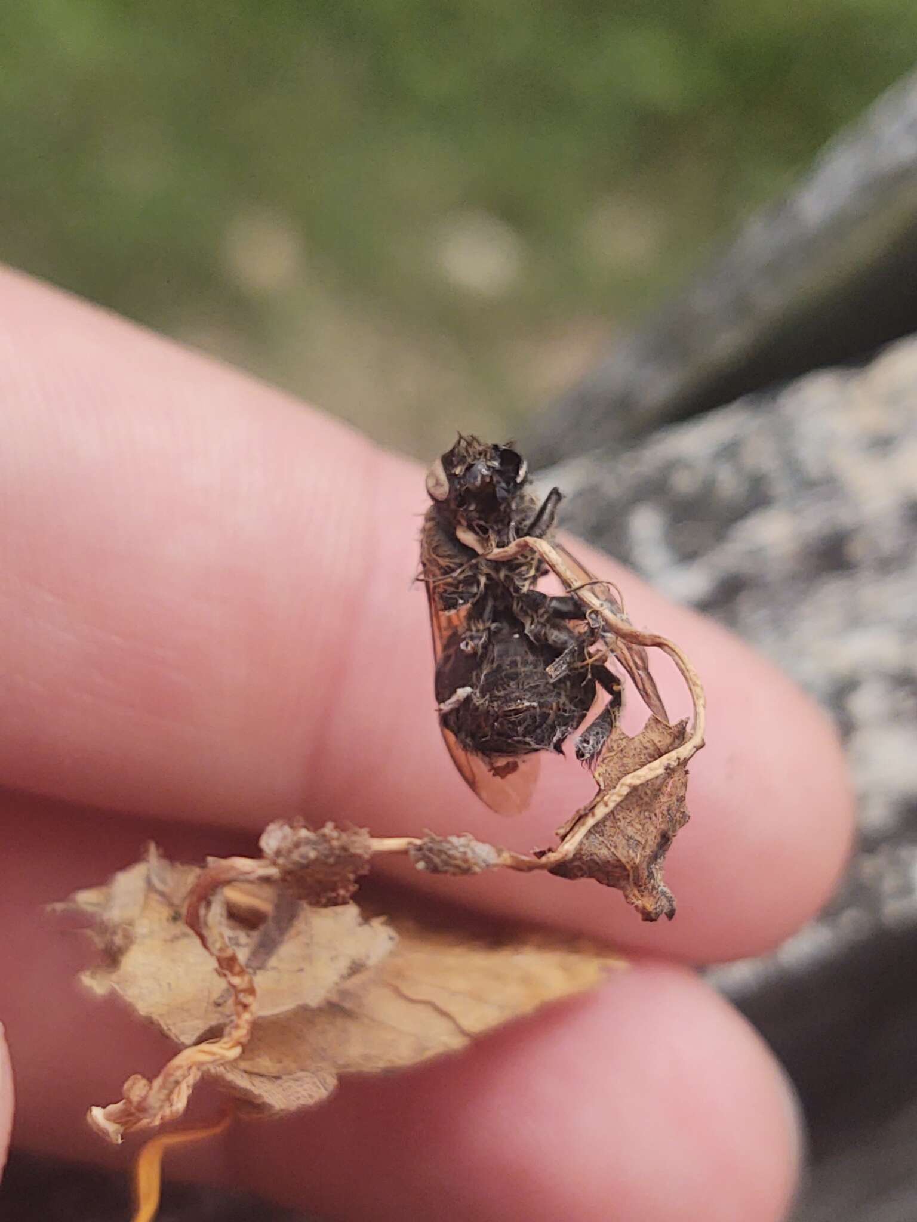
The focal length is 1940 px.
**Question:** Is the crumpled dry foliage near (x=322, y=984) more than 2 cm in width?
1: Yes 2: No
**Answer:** 2

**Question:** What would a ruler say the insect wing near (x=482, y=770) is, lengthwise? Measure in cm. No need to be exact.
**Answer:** 1 cm

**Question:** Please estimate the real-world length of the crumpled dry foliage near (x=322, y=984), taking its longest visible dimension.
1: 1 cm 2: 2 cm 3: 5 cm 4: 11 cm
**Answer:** 2

